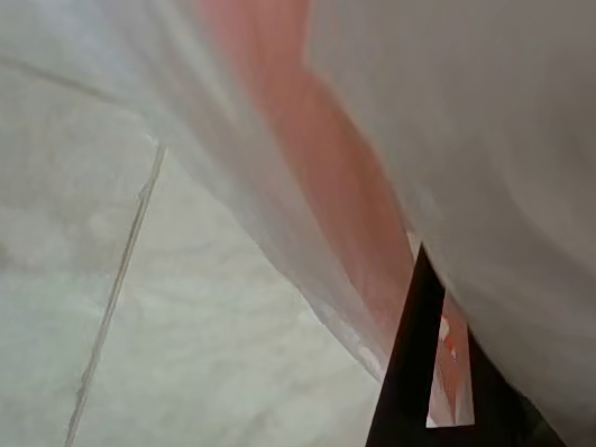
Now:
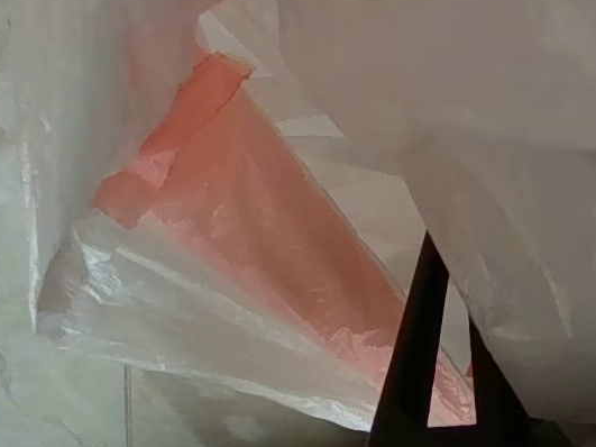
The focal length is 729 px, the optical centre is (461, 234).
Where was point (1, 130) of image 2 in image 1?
[10, 257]
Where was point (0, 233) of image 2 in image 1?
out of view
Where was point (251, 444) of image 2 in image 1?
out of view
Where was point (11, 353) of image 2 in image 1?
out of view
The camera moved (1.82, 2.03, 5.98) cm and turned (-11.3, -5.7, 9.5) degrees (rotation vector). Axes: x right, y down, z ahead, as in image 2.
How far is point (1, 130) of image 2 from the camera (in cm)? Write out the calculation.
Match in image 1: (10, 257)
Lens distortion: small
With the camera's turn undone = (10, 257) rotated by (11.3, 5.7, -9.5) degrees = (101, 181)
Shift in x = 101 − 1 = 100 px
Pixels from centre = 101 − 461 = -360 px
Depth = (focal length × move right − pixels from centre × move ahead) / shift = (729 × 1.82 − (-360) × 5.98) / 100 = (1326.78 − (-2152.8)) / 100 = 3479.58 / 100 = 34.8 cm
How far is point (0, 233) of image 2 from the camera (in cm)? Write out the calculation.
Match in image 1: out of view, so can't triangulate
Depth by eye ≈ 37.7 cm
